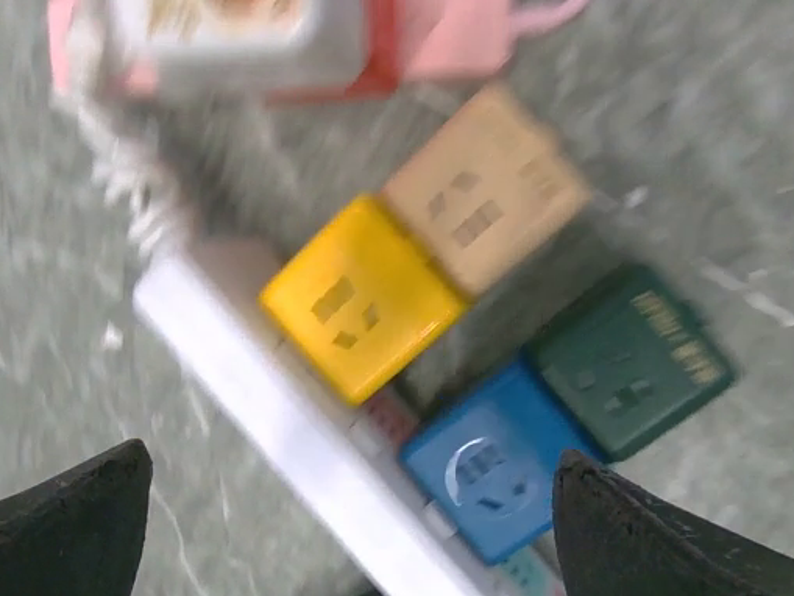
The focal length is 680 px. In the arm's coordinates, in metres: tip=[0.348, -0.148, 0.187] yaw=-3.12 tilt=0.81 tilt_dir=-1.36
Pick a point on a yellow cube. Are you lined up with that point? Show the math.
Yellow cube: at (359, 300)
Where the gripper would land if it went straight down: (436, 380)
Gap right in the image ≈ -0.022 m
Gap up in the image ≈ 0.036 m
Image right, in the arm's axes = (cos(yaw), sin(yaw)) = (cos(-3.12), sin(-3.12)) = (-1.000, -0.022)
Image up, in the arm's axes = (-sin(yaw), cos(yaw)) = (0.022, -1.000)
Move = gap right × image right + gap up × image up = -0.022 × (-1.000, -0.022) + 0.036 × (0.022, -1.000) = (0.023, -0.036) m
New position = tip + move = (0.348, -0.148) + (0.023, -0.036) = (0.371, -0.184) m
Length of the move = √(0.023² + (-0.036)²) = 0.043 m
Lined up (within 0.02 m)? 0.043 ≥ 0.02, so no
